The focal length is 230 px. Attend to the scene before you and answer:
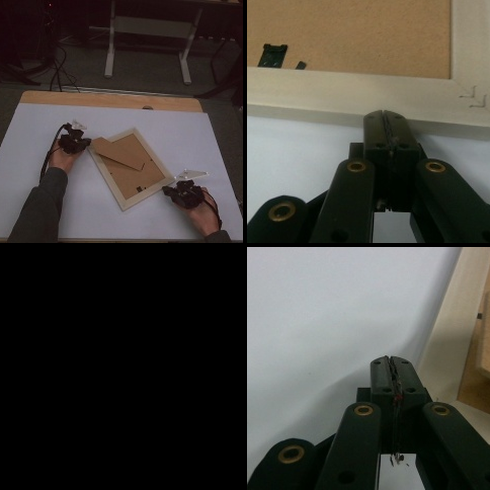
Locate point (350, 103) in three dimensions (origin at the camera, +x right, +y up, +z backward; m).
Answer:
(-0.008, 0.008, -0.102)

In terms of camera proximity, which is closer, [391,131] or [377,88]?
[391,131]

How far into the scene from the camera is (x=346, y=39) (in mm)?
138

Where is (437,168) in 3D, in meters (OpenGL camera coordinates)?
(0.022, -0.015, -0.074)

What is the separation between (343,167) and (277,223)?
25 mm

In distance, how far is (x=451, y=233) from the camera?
0.051 meters

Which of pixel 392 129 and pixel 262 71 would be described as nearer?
pixel 392 129

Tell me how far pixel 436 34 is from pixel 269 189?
4.94 inches

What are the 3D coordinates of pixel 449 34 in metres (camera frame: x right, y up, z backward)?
(0.045, 0.049, -0.130)

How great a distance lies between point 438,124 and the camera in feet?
0.349

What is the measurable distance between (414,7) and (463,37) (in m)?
0.049

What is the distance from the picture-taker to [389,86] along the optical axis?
4.20 inches

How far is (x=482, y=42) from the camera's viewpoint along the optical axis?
132 millimetres

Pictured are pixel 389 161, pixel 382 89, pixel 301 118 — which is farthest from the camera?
pixel 301 118

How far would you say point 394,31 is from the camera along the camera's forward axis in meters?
0.140

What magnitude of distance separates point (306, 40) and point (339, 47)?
2.2 cm

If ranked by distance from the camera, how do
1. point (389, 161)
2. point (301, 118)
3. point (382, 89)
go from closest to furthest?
point (389, 161) → point (382, 89) → point (301, 118)

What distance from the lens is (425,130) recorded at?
0.107 meters

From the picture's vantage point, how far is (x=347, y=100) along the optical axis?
10.3 centimetres

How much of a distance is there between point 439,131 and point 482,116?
0.022 m

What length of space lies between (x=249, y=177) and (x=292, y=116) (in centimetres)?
4.0

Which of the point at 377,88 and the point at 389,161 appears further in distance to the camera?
the point at 377,88

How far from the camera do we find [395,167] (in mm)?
77
